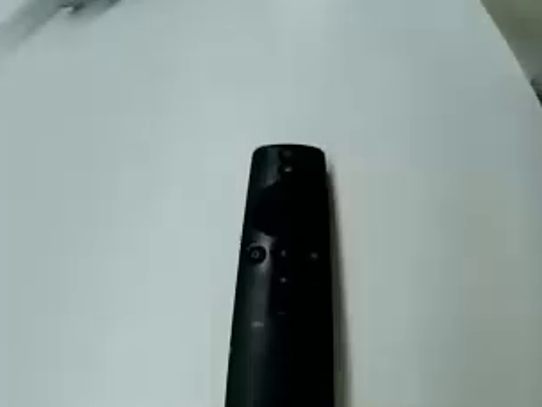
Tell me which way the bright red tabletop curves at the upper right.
The tabletop is white, not red, and its edge curves down towards the right.
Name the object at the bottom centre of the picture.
A remote control
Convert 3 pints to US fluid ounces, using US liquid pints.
48 fluid ounces
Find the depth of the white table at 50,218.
Around 20.3 centimetres.
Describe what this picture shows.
A black remote control lies on a plain white surface, with its lower end cut off by the bottom of the picture.
